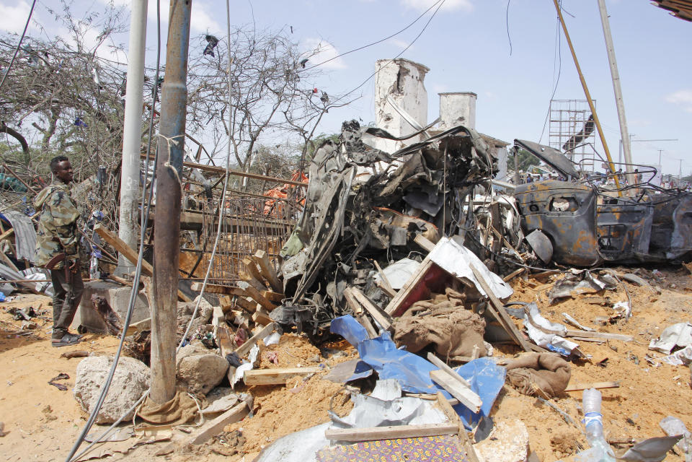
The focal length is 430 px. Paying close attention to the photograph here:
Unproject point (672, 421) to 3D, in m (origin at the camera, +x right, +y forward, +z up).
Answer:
(2.94, 3.88, -1.72)

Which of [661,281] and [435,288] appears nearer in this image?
[435,288]

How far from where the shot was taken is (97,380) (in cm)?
362

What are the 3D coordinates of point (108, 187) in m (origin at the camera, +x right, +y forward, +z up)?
(-4.04, 7.34, 0.74)

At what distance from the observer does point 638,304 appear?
6.85 metres

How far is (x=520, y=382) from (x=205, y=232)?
4715 mm

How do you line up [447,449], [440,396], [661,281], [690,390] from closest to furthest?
1. [447,449]
2. [440,396]
3. [690,390]
4. [661,281]

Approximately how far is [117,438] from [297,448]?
146 cm

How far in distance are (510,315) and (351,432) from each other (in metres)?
3.81

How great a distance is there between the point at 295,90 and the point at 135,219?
8.73m

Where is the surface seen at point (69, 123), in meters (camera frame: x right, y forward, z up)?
(-6.27, 9.77, 2.43)

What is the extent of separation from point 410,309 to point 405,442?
85.1 inches

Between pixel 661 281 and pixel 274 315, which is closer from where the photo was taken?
pixel 274 315

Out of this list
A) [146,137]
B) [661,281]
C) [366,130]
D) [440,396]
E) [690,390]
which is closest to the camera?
[440,396]

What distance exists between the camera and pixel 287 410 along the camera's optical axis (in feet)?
12.4

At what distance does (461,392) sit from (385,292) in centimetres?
214

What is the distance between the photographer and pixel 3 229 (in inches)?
336

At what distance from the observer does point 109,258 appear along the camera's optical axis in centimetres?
749

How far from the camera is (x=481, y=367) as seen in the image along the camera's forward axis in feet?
13.3

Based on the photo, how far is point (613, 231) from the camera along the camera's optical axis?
8188 millimetres

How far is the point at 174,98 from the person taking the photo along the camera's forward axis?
3.22 meters

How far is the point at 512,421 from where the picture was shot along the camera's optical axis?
355 centimetres

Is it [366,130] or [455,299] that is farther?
[366,130]
